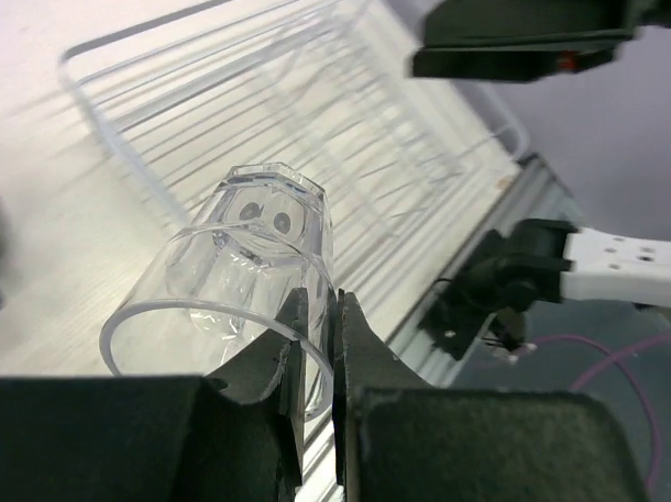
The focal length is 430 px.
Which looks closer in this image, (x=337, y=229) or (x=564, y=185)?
(x=337, y=229)

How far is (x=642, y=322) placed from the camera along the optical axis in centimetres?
71.5

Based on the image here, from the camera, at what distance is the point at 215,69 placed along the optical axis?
19.65 inches

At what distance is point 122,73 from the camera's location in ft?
1.478

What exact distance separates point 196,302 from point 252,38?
0.512m

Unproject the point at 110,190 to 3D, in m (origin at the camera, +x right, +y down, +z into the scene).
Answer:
(-0.215, -0.058, 0.412)

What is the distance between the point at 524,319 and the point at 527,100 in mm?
347

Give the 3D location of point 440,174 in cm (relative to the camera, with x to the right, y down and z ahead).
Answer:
(15.0, -11.0, 60.9)

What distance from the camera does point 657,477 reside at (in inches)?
24.42

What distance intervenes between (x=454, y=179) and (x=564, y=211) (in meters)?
0.232

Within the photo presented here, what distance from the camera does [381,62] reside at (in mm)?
620

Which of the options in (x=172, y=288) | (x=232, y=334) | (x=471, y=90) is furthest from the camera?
(x=471, y=90)

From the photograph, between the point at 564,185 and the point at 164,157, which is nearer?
the point at 164,157

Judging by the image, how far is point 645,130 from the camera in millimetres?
590

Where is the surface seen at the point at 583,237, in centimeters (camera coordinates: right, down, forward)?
(25.3, -1.3, 42.8)

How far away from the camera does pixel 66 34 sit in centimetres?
43.7

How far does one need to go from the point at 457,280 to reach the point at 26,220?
1.510ft

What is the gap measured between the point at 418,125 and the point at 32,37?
18.10 inches

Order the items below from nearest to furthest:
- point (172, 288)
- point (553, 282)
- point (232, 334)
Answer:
point (172, 288)
point (232, 334)
point (553, 282)

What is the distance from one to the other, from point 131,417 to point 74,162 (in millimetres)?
448

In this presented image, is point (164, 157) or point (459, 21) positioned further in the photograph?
point (164, 157)

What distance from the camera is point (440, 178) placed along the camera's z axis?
1.990ft

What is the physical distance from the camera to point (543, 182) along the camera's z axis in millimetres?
703
